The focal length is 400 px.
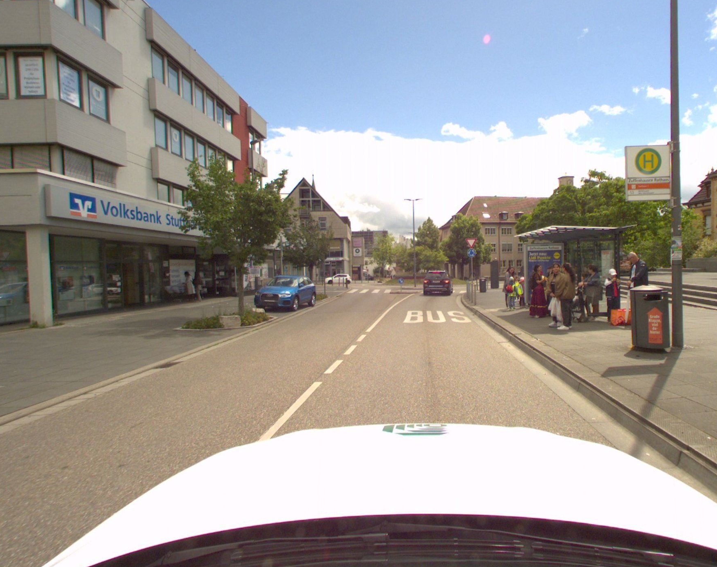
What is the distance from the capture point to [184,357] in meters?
8.80

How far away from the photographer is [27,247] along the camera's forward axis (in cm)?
1489

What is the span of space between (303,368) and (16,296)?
12.7 m

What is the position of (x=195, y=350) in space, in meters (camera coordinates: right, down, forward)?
(-3.56, 1.47, 9.47)

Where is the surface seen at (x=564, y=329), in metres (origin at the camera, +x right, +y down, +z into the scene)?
(4.78, 1.06, 8.61)

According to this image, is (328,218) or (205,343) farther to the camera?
(328,218)

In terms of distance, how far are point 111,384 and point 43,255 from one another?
832 cm

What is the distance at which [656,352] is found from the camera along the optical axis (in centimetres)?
576

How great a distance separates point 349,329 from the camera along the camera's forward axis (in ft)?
37.4

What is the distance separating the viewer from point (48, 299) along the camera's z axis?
42.5ft

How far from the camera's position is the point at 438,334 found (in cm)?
993

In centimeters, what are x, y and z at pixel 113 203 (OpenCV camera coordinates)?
(-833, -276, 1496)

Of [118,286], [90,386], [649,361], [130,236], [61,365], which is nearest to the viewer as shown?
[649,361]

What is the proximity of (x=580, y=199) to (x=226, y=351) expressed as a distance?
1021 inches

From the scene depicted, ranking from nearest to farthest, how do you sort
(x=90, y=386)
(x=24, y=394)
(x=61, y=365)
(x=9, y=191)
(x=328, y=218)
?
(x=24, y=394) → (x=90, y=386) → (x=61, y=365) → (x=9, y=191) → (x=328, y=218)

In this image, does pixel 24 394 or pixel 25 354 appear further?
pixel 25 354

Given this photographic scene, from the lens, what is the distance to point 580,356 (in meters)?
5.92

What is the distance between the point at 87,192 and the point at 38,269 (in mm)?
2878

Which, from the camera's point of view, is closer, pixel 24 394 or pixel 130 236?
pixel 24 394

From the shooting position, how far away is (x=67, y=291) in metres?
16.4

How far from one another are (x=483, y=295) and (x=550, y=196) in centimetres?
5301

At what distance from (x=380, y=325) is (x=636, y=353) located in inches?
280

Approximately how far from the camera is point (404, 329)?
36.8 ft
